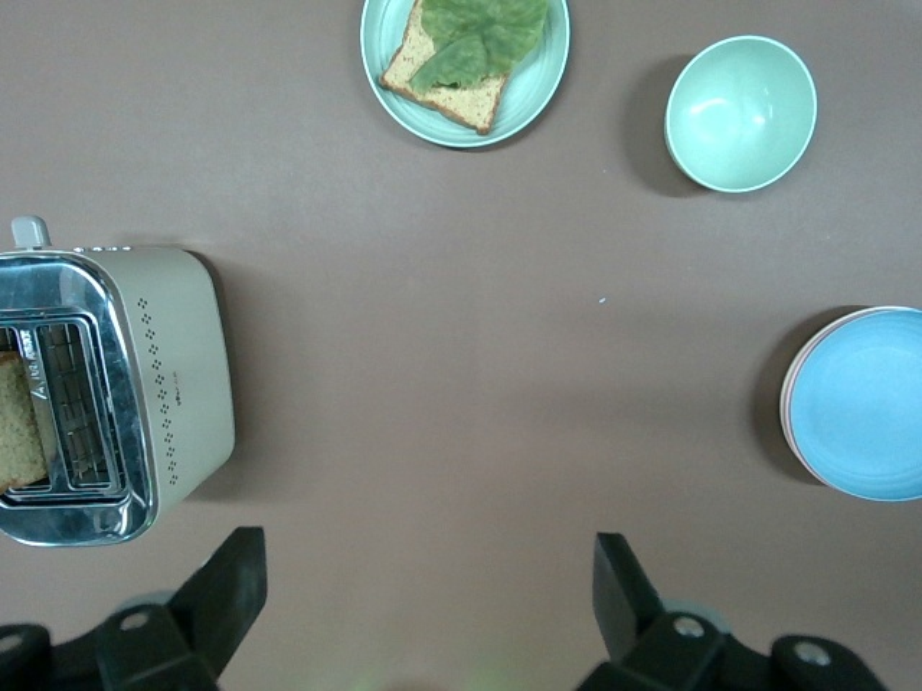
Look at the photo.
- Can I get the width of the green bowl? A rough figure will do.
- 5 in
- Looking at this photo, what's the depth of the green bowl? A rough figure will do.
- 21 in
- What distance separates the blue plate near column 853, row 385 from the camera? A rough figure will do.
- 23 in
